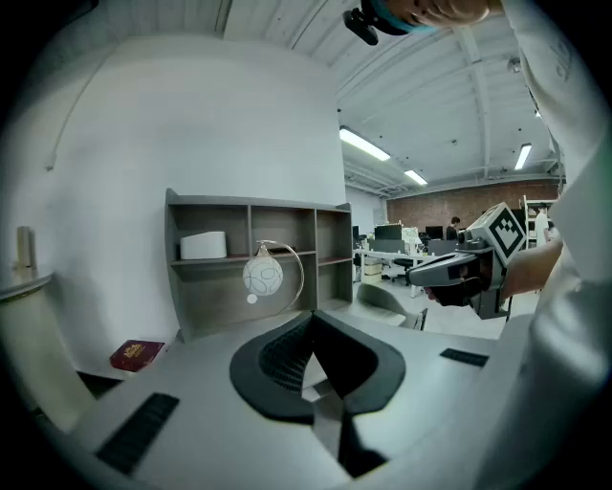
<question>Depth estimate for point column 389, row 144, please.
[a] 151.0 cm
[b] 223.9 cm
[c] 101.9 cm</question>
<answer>b</answer>
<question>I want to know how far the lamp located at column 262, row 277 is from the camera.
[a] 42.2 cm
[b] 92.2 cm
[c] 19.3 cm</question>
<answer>a</answer>
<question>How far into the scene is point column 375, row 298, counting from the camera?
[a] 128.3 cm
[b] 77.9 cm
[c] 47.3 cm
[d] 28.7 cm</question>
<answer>b</answer>
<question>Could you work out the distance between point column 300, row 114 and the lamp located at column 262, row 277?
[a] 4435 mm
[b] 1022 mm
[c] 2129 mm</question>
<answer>b</answer>
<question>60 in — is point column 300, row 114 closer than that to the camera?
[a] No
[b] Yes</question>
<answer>b</answer>
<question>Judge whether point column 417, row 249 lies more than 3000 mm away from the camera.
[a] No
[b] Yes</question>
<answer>a</answer>
